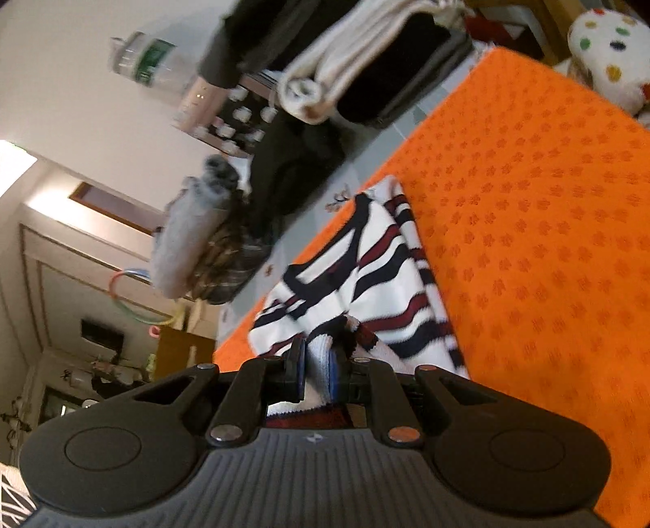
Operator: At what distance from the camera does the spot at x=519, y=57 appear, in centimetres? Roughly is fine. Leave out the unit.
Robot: 23
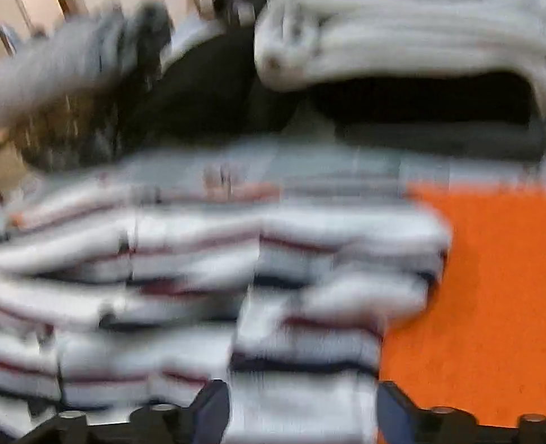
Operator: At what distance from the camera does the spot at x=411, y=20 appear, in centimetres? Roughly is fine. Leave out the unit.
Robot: 33
